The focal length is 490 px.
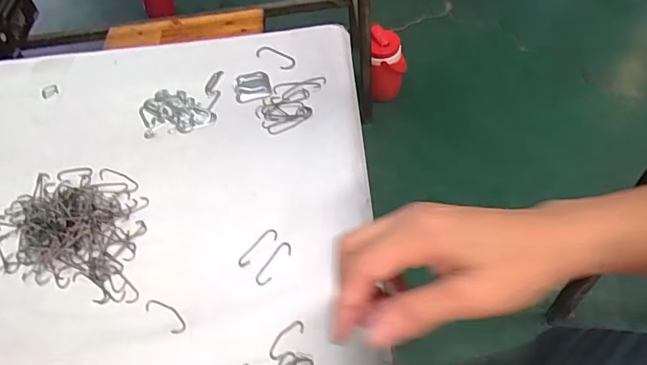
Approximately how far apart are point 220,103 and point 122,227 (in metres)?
0.159

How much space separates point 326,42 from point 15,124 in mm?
334

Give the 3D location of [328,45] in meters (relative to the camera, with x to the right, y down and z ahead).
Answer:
(0.006, -0.153, 0.547)

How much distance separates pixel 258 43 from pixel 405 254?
14.80 inches

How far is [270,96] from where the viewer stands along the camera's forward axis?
19.81 inches

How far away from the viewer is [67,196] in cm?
42.3

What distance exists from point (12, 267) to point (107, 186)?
0.327ft

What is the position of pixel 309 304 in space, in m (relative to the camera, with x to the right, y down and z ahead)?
(-0.011, 0.092, 0.370)

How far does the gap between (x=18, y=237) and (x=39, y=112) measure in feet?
0.513

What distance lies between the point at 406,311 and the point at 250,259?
18.4 cm

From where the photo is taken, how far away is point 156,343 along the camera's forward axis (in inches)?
14.21

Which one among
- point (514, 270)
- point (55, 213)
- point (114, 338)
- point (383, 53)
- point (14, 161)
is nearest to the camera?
point (514, 270)

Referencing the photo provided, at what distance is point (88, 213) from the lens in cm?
41.7

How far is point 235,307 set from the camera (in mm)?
376

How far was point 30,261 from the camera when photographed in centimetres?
40.6

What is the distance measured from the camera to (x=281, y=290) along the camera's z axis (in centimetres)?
38.0

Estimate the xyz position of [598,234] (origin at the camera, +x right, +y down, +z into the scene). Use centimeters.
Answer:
(14.0, 2.6, 24.8)

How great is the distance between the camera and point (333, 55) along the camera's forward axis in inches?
21.10

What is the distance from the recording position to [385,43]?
139.3cm

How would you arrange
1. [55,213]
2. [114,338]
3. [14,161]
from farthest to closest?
1. [14,161]
2. [55,213]
3. [114,338]

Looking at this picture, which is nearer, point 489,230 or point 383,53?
point 489,230

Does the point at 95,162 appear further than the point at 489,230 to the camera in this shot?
Yes

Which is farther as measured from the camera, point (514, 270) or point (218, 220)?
point (218, 220)
